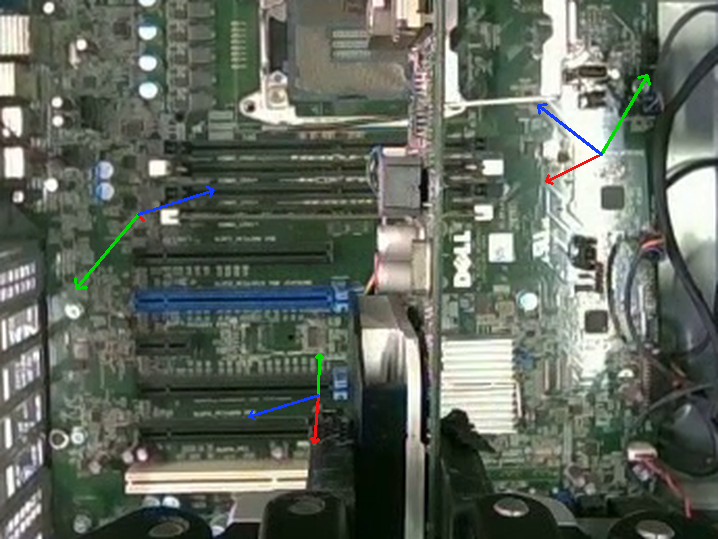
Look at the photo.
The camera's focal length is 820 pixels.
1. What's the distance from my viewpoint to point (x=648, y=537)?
about 10.1 cm
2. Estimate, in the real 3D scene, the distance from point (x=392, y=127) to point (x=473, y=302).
about 8.9 cm
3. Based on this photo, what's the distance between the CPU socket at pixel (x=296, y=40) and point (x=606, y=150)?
about 15.2 cm
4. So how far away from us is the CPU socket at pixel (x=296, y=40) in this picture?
about 36.5 cm
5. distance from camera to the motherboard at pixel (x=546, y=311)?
about 38.6 cm
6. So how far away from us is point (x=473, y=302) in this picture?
about 38.4 cm
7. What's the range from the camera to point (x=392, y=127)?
about 37.2 cm
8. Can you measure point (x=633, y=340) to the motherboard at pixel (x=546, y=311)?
about 4.3 cm
